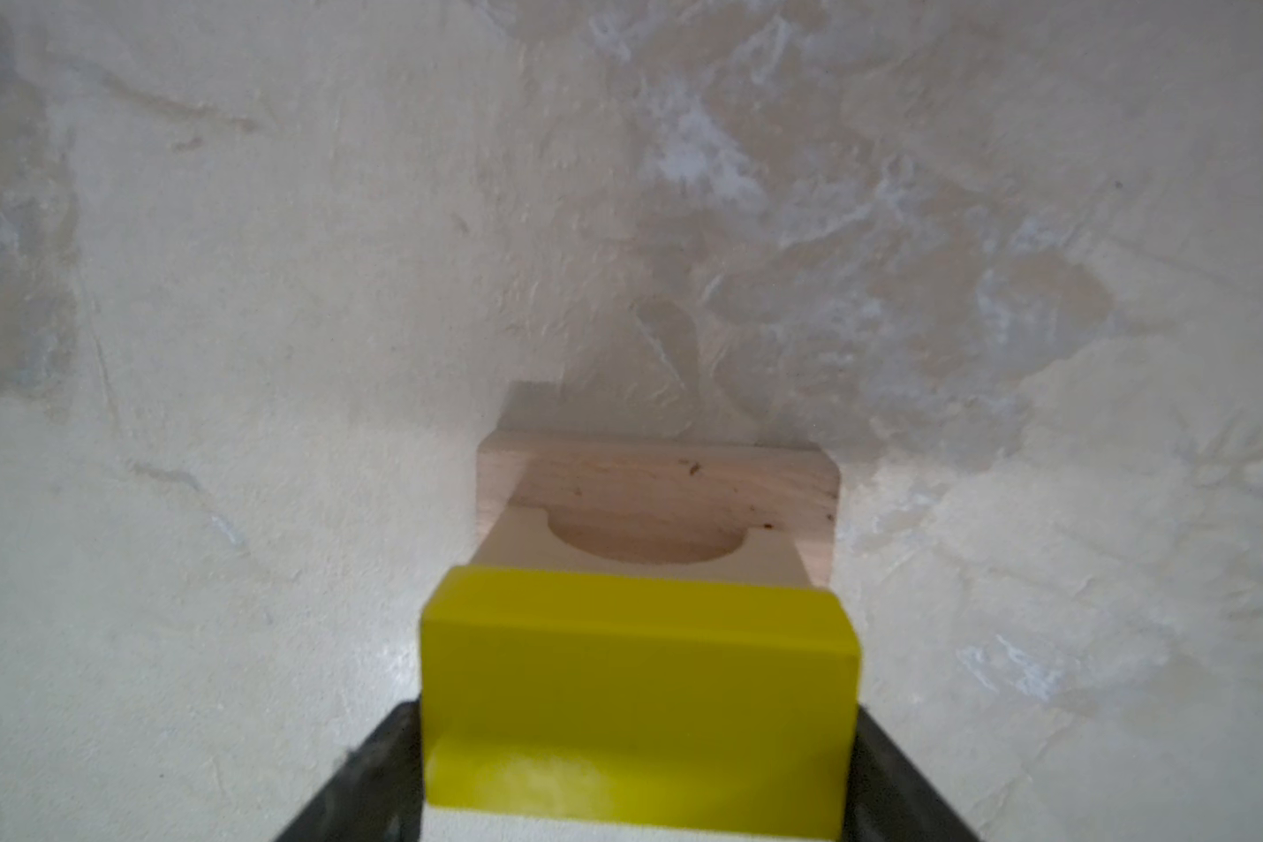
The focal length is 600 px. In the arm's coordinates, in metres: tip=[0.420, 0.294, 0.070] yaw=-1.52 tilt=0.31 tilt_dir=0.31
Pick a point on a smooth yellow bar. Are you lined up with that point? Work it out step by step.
Smooth yellow bar: at (616, 698)
Where the gripper would land: (621, 747)
Offset right in the picture ≈ 0.001 m
Offset up in the picture ≈ 0.014 m
Picture right, in the arm's axes = (cos(yaw), sin(yaw)) = (cos(-1.52), sin(-1.52)) = (0.051, -0.999)
Picture up, in the arm's axes = (-sin(yaw), cos(yaw)) = (0.999, 0.051)
Move = offset right × picture right + offset up × picture up = 0.001 × (0.051, -0.999) + 0.014 × (0.999, 0.051) = (0.014, 0.000) m
New position = tip + move = (0.420, 0.294) + (0.014, 0.000) = (0.434, 0.294) m
Length of the move = √(0.014² + 0.000²) = 0.014 m
Lined up (within 0.02 m)? 0.014 < 0.02, so yes
